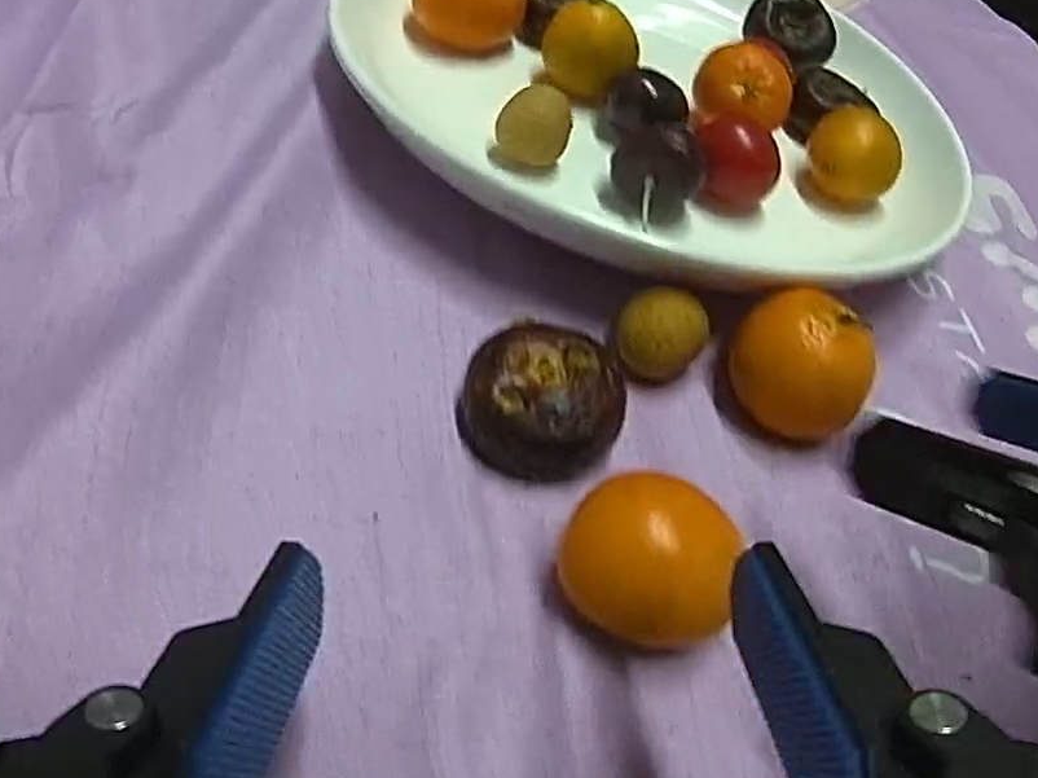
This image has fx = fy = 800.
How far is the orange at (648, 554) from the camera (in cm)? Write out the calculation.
Actual size ~ 3.6 cm
Edges: (632, 647), (663, 472)
Apparent size = sqrt((663 - 632)**2 + (647 - 472)**2) = 178 px
Distance from the camera = focal length * actual size / apparent size = 800 * 3.6 / 178 = 16.2 cm
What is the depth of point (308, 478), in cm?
17.3
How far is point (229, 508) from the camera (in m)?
0.163
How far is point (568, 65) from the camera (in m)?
0.277
